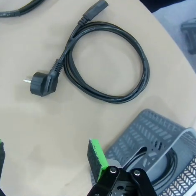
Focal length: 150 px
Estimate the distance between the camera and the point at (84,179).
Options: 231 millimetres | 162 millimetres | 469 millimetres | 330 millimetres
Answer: 330 millimetres
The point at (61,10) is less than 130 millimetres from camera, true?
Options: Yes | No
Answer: No
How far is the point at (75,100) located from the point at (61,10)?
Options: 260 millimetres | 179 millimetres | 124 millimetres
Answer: 179 millimetres
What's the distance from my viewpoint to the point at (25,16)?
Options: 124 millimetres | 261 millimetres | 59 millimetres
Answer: 261 millimetres
